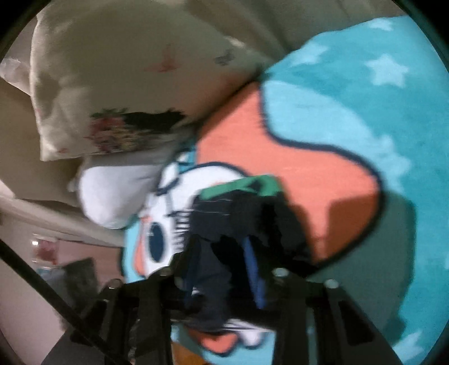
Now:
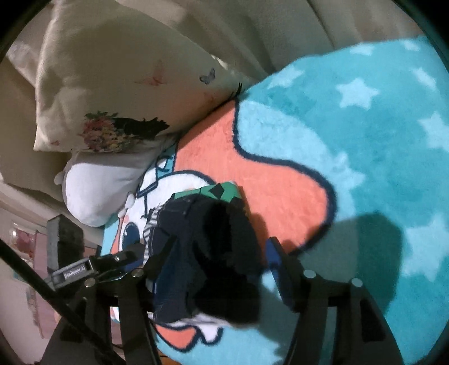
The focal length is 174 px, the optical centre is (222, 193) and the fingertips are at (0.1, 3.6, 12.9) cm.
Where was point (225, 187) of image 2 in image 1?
[265, 179]
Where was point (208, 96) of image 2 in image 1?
[226, 79]
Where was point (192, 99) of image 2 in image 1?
[208, 84]
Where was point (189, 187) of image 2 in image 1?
[218, 180]
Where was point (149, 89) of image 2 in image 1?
[161, 76]
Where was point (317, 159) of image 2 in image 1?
[361, 142]
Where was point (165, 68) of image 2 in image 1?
[176, 51]
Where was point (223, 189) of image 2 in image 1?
[263, 183]
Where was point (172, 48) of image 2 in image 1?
[180, 28]
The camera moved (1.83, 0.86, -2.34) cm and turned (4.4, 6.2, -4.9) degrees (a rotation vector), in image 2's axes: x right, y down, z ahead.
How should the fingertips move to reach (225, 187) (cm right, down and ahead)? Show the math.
Same point in image 1: (265, 179)
Lens distortion: small
Without the rotation = (265, 179) rotated by (-4.4, -6.2, 4.9) degrees = (246, 195)
Disparity in x = 246 - 225 = 21 px
Pixels from centre = 246 - 222 = 24 px
Depth = (focal length × move right - pixels from centre × move ahead) / disparity = (174 × 1.83 - 24 × (-2.34)) / 21 = (318.42 - (-56.16)) / 21 = 374.58 / 21 = 17.8 cm
Right of the camera = (x - centre x) × depth / focal length = (225 - 222) × 17.8 / 174 = 0.3 cm
Down from the camera = (y - centre y) × depth / focal length = (187 - 193) × 17.8 / 174 = -0.6 cm
From the fingertips = (right, down, depth) - fingertips = (0.3, -0.6, 17.8) - (0.1, 3.6, 12.9) = (0.2, -4.2, 4.9) cm
If I closed now, would that point be between the fingertips? no
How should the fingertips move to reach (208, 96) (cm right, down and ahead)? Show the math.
Same point in image 1: (226, 79)
Lens distortion: too large to triangulate
Estimated depth ≈ 23.4 cm
Right of the camera ≈ -2.1 cm
Down from the camera ≈ -14.9 cm
From the fingertips = (right, down, depth) - fingertips = (-2.1, -14.9, 23.4) - (0.1, 3.6, 12.9) = (-2.2, -18.5, 10.5) cm
If I closed now, would that point be between the fingertips? no
